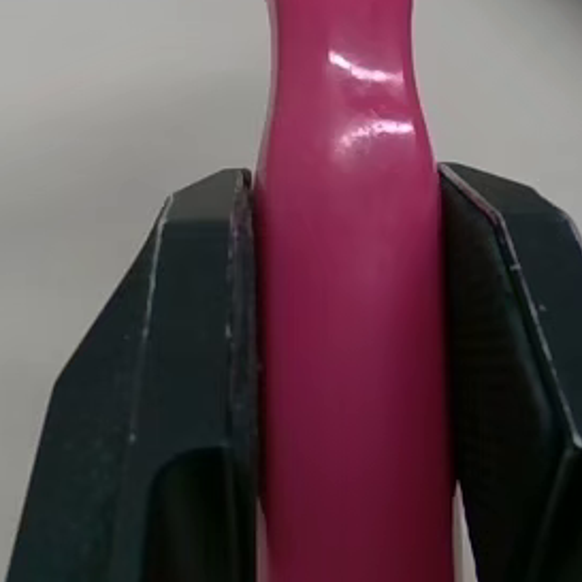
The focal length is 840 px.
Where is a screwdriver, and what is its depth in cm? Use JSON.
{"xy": [342, 7], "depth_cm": 9.3}
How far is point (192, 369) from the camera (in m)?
0.062
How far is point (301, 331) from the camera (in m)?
0.079
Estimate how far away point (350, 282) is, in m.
0.080
